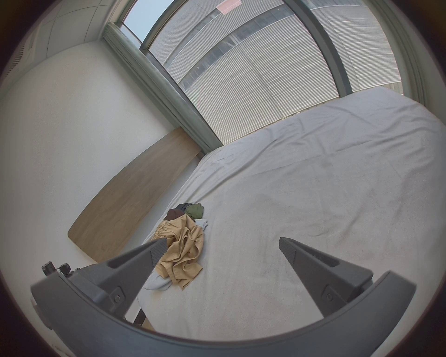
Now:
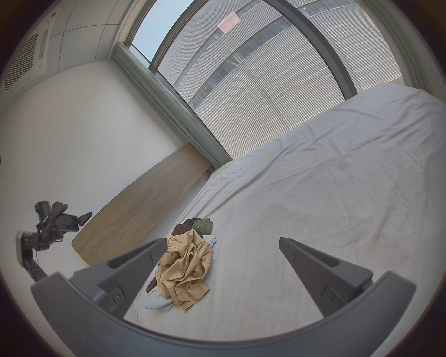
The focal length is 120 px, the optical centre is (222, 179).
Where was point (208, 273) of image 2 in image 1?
[201, 253]
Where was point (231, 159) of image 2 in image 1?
[221, 144]
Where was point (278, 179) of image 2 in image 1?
[265, 169]
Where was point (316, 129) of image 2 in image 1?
[307, 124]
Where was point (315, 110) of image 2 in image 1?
[309, 103]
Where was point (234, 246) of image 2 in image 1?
[223, 229]
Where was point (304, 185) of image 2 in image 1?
[288, 178]
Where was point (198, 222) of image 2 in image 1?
[189, 206]
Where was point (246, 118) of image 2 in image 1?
[238, 105]
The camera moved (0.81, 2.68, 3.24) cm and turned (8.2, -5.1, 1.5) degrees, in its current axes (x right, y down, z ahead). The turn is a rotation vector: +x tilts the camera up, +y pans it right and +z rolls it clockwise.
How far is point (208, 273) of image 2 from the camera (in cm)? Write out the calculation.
In image 1: (201, 253)
Lens distortion: too large to triangulate
Estimated depth ~ 33.0 cm
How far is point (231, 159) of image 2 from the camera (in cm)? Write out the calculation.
In image 1: (221, 144)
Lens distortion: small
Without the rotation = (221, 144) rotated by (-8.2, 5.1, -1.5) degrees = (231, 162)
Shift in y = 162 - 159 = 3 px, too small to triangulate
Estimated depth ~ 136.9 cm
